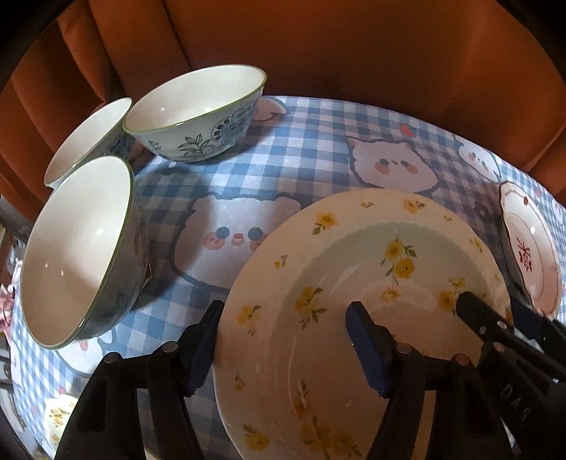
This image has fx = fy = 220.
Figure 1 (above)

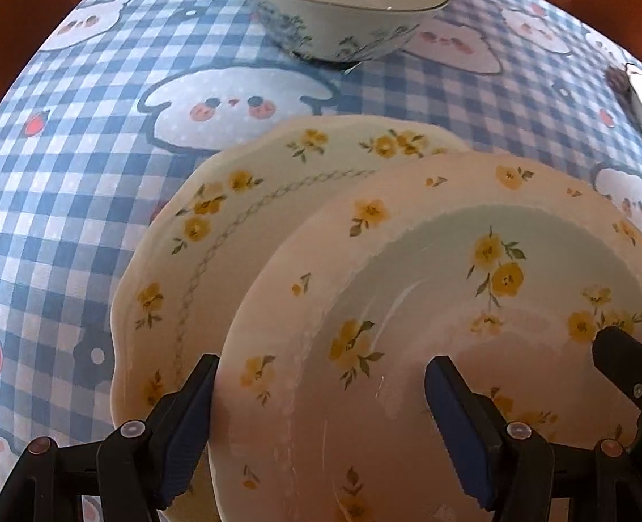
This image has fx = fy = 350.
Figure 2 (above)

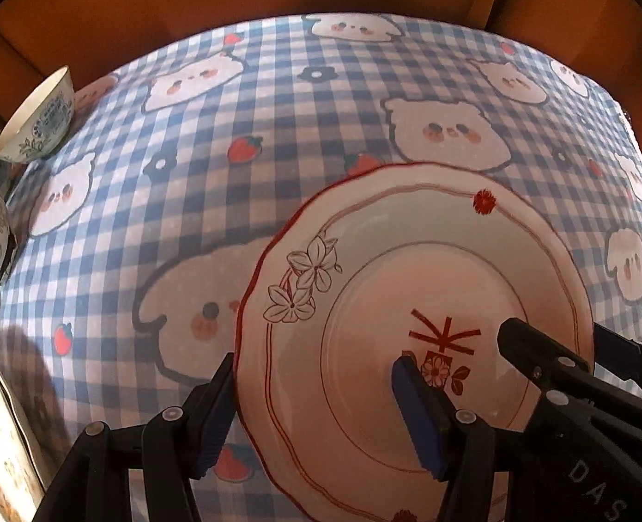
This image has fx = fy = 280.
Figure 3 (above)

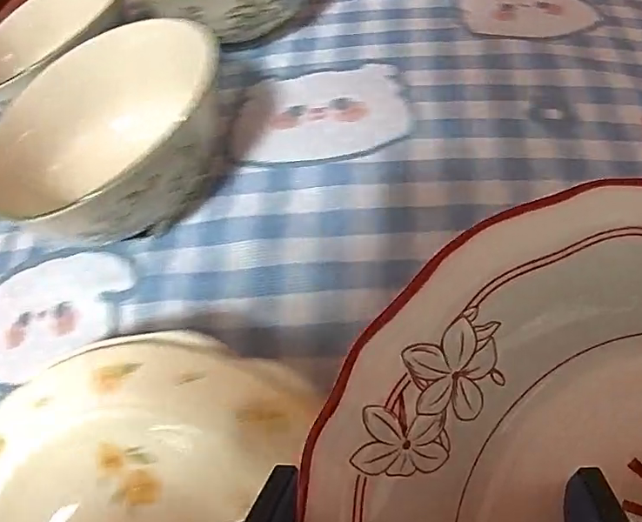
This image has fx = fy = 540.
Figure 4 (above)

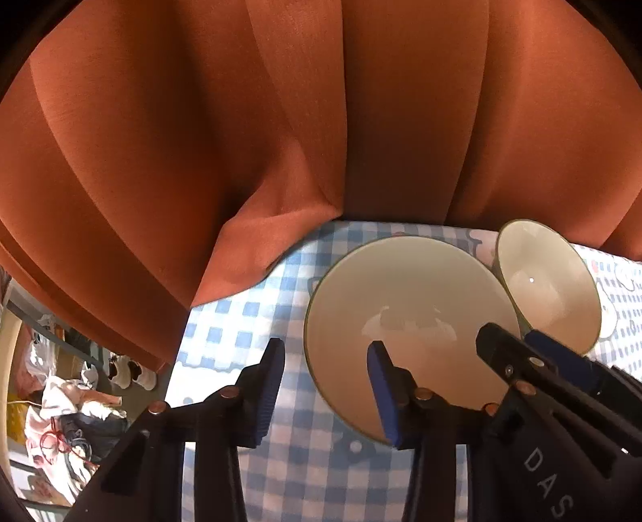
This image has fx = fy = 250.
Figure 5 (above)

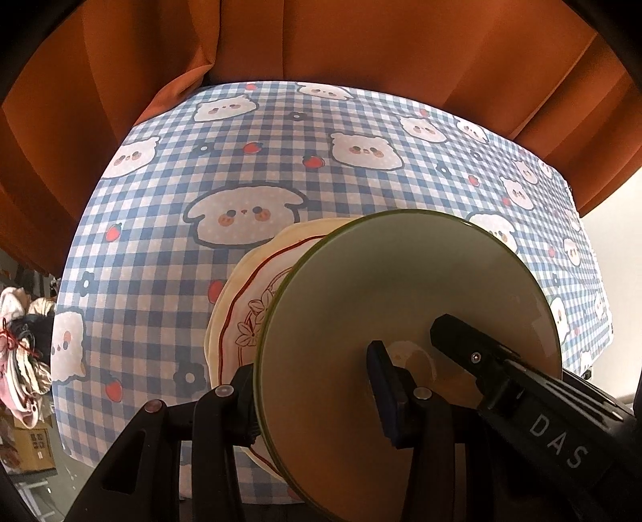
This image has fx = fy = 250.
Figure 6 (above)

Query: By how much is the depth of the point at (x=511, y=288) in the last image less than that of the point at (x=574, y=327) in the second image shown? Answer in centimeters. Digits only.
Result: 2.5
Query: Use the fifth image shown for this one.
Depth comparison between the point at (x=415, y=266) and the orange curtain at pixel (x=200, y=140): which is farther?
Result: orange curtain at pixel (x=200, y=140)
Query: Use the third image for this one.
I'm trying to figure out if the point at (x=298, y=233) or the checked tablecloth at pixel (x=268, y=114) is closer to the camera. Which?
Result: point at (x=298, y=233)
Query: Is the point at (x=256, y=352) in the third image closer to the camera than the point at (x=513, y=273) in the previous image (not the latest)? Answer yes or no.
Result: yes
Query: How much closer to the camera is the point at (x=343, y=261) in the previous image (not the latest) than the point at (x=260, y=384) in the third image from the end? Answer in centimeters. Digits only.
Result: 2.3
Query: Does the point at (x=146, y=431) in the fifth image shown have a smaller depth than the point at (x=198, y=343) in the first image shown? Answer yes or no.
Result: yes
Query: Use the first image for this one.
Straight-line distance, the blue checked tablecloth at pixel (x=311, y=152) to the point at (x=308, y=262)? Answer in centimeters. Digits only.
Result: 12.6
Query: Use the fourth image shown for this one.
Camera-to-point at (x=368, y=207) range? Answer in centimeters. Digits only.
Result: 24.7
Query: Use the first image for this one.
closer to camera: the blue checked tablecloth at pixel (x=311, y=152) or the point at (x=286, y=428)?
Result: point at (x=286, y=428)
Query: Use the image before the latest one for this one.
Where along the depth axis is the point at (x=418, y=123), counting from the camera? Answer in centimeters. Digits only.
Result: 14.9
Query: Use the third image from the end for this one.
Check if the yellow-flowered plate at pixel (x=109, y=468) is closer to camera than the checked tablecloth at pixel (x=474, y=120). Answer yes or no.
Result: yes
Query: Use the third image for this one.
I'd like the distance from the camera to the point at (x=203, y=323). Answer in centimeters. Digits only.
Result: 13.4
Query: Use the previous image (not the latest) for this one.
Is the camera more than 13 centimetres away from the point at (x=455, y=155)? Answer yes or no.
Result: yes
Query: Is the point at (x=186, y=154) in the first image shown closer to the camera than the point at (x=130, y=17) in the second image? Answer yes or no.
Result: yes
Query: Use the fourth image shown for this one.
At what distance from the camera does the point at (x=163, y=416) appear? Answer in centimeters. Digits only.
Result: 16.9
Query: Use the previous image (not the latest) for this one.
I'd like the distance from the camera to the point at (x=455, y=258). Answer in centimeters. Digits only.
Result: 14.4
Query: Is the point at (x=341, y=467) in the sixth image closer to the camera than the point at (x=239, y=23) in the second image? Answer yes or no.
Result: yes
